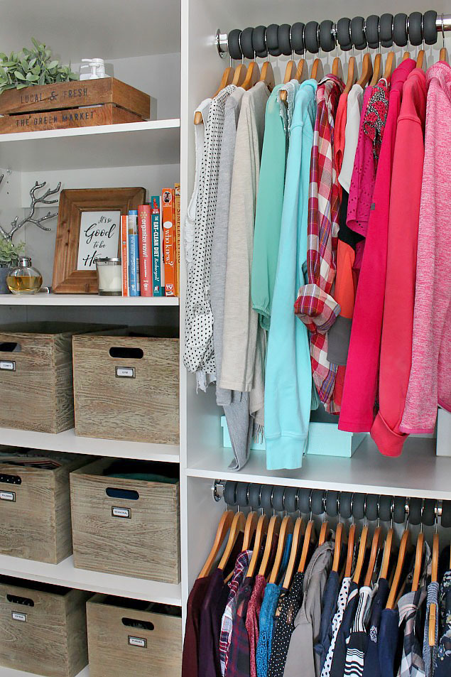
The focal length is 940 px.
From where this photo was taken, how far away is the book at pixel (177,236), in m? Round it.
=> Around 2.0 meters
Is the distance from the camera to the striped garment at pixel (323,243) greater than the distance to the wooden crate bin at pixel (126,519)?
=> No
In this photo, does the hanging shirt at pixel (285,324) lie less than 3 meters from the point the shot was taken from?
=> Yes
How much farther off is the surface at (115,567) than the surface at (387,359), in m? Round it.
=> Around 0.4 meters
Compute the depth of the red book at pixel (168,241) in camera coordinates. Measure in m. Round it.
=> Around 2.1 meters
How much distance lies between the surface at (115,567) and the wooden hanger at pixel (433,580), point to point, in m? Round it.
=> Around 0.7 meters
